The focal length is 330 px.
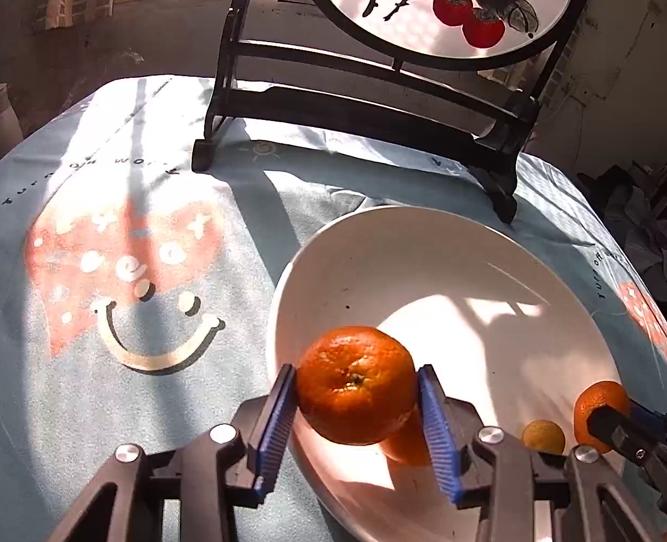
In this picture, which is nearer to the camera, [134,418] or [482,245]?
[134,418]

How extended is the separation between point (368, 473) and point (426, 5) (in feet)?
1.271

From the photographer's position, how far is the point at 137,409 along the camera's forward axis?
133mm

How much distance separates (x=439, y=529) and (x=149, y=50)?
43.22 inches

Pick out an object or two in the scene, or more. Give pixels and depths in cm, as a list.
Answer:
- small orange fruit (404, 447): 12.4 cm
- printed blue tablecloth (128, 289): 17.4 cm
- white plate (464, 224): 25.9 cm
- small yellow fruit (542, 436): 14.4 cm

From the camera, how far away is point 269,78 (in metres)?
0.795

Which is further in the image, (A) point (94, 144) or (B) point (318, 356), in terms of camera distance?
(A) point (94, 144)

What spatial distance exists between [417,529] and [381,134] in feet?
1.181

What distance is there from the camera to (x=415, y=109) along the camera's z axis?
2.933 feet

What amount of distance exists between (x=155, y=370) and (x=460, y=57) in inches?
14.79

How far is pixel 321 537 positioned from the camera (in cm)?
11.4

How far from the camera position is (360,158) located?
1.164 ft

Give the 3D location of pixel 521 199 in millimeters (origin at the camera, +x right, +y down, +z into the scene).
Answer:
(261, -103, 404)

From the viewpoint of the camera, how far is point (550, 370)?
8.09 inches

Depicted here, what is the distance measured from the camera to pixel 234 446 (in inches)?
2.83

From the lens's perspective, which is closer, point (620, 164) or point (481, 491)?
point (481, 491)

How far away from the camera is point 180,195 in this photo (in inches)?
9.46

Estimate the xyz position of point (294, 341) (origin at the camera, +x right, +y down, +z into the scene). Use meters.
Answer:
(-0.019, 0.034, 0.158)
